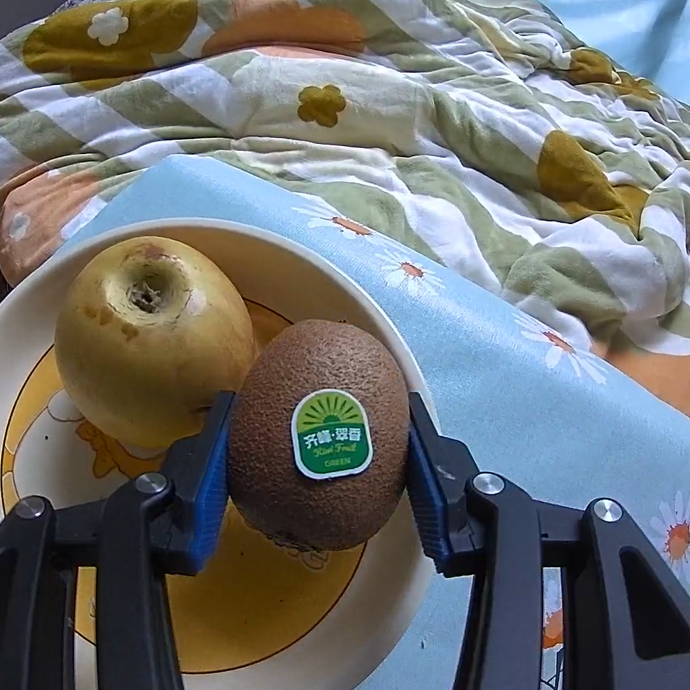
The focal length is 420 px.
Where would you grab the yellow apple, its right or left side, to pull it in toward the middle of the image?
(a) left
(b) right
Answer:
b
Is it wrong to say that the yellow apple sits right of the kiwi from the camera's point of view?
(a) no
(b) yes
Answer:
b
